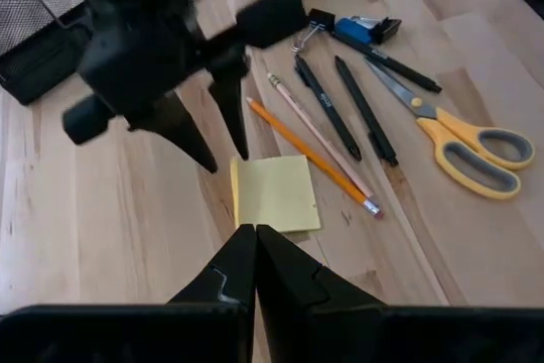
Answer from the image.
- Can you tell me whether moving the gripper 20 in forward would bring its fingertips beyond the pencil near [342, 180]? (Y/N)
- Y
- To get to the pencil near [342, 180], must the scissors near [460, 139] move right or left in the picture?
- left
